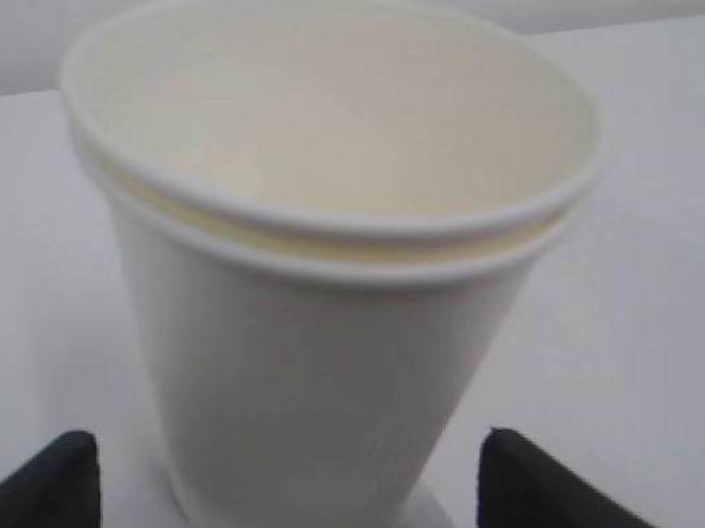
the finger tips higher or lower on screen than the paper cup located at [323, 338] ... lower
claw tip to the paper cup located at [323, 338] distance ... 5 centimetres
